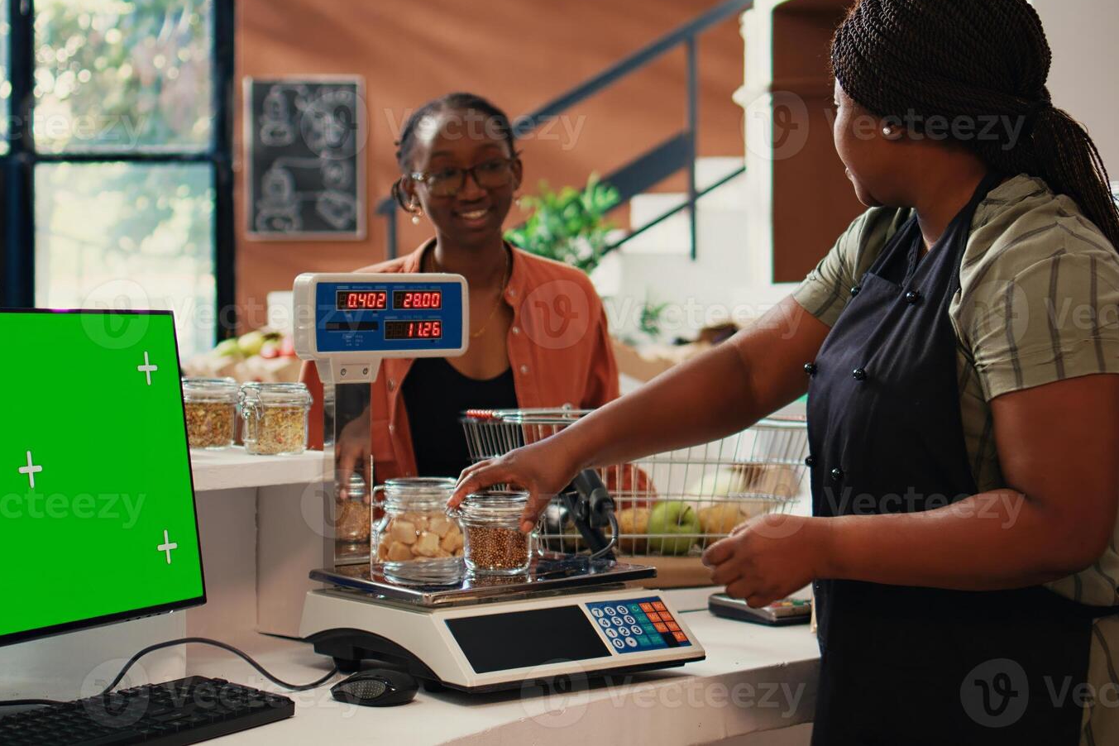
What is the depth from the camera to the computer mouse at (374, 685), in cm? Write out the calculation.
Edges: (331, 688), (418, 688)
True span across the line of sight: about 8.9 cm
Span in pixels = 418 - 331 = 87 px
Focal length: about 1340 px
Depth = focal length * true span / span in pixels = 1340 * 8.9 / 87 = 137.1 cm
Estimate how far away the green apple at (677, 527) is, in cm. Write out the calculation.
Edges: (673, 500), (673, 555)
True span across the line of sight: about 7.8 cm
Span in pixels = 555 - 500 = 55 px
Depth = focal length * true span / span in pixels = 1340 * 7.8 / 55 = 190.0 cm
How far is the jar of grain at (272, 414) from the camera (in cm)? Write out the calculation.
Edges: (276, 382), (276, 455)
True span across the line of sight: about 9.1 cm
Span in pixels = 455 - 382 = 73 px
Depth = focal length * true span / span in pixels = 1340 * 9.1 / 73 = 167.0 cm
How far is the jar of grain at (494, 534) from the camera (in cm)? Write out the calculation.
Edges: (494, 490), (494, 576)
True span across the line of sight: about 9.5 cm
Span in pixels = 576 - 490 = 86 px
Depth = focal length * true span / span in pixels = 1340 * 9.5 / 86 = 148.0 cm
